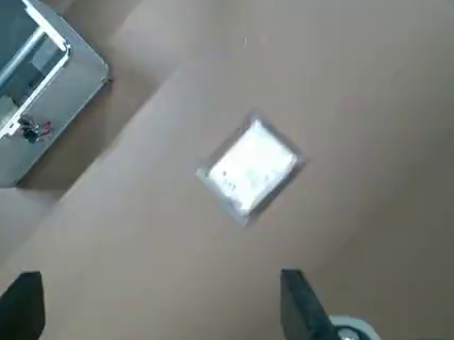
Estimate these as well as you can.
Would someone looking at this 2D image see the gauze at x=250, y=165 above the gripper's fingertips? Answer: yes
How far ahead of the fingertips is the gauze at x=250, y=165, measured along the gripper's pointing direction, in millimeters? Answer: 384 mm
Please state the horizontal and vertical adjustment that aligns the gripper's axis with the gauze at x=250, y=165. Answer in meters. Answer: right: 0.090 m, then down: 0.037 m
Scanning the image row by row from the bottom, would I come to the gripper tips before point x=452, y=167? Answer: yes
